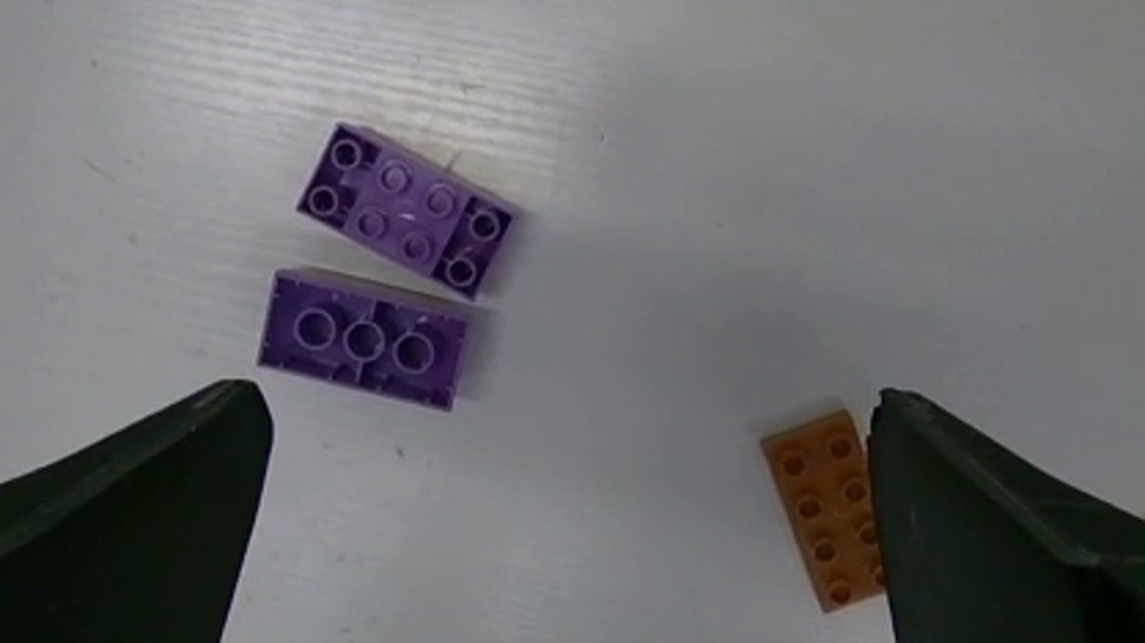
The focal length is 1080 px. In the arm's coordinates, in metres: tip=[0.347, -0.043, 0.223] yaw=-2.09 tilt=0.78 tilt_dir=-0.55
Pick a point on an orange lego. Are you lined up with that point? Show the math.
Orange lego: at (819, 457)
Going straight down, the gripper lands at: (565, 276)
Offset right in the picture ≈ 0.085 m
Offset up in the picture ≈ -0.061 m
Picture right, in the arm's axes = (cos(yaw), sin(yaw)) = (cos(-2.09), sin(-2.09)) = (-0.496, -0.868)
Picture up, in the arm's axes = (-sin(yaw), cos(yaw)) = (0.868, -0.496)
Move = offset right * picture right + offset up * picture up = 0.085 * (-0.496, -0.868) + (-0.061) * (0.868, -0.496) = (-0.095, -0.044) m
Target = tip + move = (0.347, -0.043) + (-0.095, -0.044) = (0.252, -0.087) m
Distance to move = sqrt((-0.095)^2 + (-0.044)^2) = 0.105 m
Lined up (within 0.02 m)? 0.105 >= 0.02, so no
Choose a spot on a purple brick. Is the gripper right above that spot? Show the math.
Purple brick: at (372, 190)
Going straight down, the gripper lands at: (565, 276)
Offset right in the picture ≈ -0.061 m
Offset up in the picture ≈ 0.028 m
Picture right, in the arm's axes = (cos(yaw), sin(yaw)) = (cos(-2.09), sin(-2.09)) = (-0.496, -0.868)
Picture up, in the arm's axes = (-sin(yaw), cos(yaw)) = (0.868, -0.496)
Move = offset right * picture right + offset up * picture up = -0.061 * (-0.496, -0.868) + 0.028 * (0.868, -0.496) = (0.055, 0.039) m
Target = tip + move = (0.347, -0.043) + (0.055, 0.039) = (0.402, -0.004) m
Distance to move = sqrt(0.055^2 + 0.039^2) = 0.067 m
Lined up (within 0.02 m)? 0.067 >= 0.02, so no
